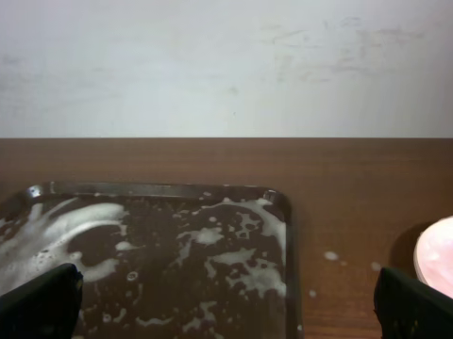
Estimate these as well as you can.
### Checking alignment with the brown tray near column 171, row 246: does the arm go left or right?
left

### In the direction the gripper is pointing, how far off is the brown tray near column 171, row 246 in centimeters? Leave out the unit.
21.3

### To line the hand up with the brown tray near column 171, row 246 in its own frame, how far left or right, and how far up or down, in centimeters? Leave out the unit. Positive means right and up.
(-6.5, -15.8)

